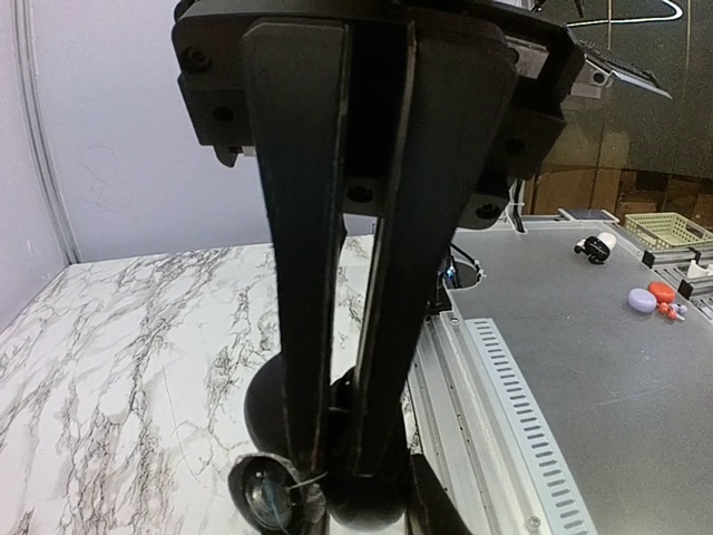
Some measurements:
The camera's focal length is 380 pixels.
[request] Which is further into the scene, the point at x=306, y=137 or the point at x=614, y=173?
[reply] the point at x=614, y=173
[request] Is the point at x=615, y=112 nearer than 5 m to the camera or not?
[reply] yes
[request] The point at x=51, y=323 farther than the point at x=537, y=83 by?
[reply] Around 0.408 m, I think.
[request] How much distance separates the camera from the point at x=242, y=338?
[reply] About 0.456 m from the camera.
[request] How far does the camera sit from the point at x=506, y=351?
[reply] Depth: 0.417 m.
